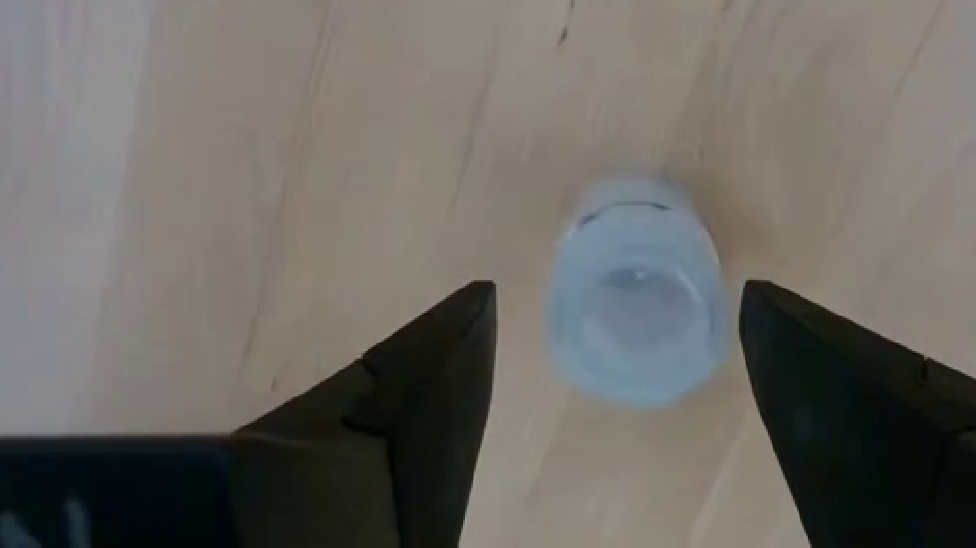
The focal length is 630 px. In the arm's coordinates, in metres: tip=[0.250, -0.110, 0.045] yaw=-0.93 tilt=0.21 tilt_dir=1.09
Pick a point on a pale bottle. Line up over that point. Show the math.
Pale bottle: pixel (635, 288)
Where the gripper would land: (616, 316)
Offset right in the image: about 0.003 m
Offset up in the image: about 0.006 m
Image right, in the arm's axes = (cos(yaw), sin(yaw)) = (cos(-0.93), sin(-0.93)) = (0.598, -0.802)
Image up, in the arm's axes = (-sin(yaw), cos(yaw)) = (0.802, 0.598)
Move = offset right * image right + offset up * image up = 0.003 * (0.598, -0.802) + 0.006 * (0.802, 0.598) = (0.007, 0.001) m
Target = tip + move = (0.250, -0.110) + (0.007, 0.001) = (0.257, -0.109) m
Distance to move = sqrt(0.007^2 + 0.001^2) = 0.007 m
Already lined up (within 0.02 m)? 0.007 < 0.02, so yes
